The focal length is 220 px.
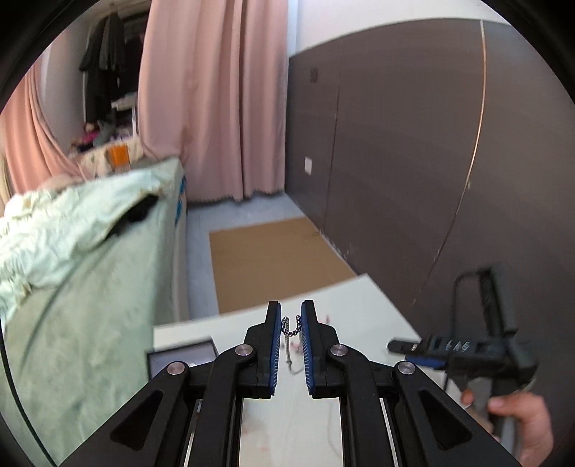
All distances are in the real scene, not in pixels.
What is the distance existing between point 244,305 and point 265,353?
2.841 feet

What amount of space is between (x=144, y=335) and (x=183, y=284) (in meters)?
0.457

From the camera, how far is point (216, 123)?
123.9cm

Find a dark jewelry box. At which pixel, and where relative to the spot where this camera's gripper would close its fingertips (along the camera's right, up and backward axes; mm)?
(183, 357), offset (-148, -117, -128)

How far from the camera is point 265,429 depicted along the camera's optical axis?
213 millimetres

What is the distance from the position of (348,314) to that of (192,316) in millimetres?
711

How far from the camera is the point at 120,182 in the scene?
62.1cm

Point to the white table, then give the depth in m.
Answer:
(359, 309), 0.376 m

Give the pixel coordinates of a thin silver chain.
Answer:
[287,331]

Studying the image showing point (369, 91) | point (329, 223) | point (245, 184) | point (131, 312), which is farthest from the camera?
point (245, 184)

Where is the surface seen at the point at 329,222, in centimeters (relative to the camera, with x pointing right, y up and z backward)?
(22.4, 15.4, -123.1)

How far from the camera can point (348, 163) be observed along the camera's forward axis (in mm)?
947

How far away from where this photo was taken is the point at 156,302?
393 mm

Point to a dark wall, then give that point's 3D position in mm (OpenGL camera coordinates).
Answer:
[413,162], at (410, 289, -607)

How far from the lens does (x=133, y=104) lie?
1.017 metres

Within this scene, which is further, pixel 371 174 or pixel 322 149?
pixel 322 149

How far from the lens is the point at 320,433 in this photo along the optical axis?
0.209m

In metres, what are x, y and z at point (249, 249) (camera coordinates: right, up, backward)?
(-0.221, 0.004, -1.208)

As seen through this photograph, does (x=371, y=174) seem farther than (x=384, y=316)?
Yes

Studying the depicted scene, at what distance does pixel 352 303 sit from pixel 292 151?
1.364m

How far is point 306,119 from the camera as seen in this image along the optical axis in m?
1.204
